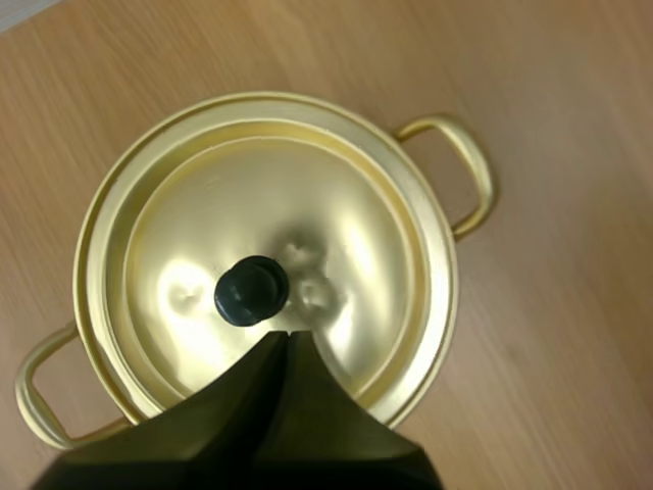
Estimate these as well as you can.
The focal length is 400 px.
From this view, does the black knob at (252,291) appear wider than 2 cm? Answer yes or no.
Answer:
Yes
Image question: is the black knob at (252,291) up or down from the lid at (337,204)?
Answer:
Down
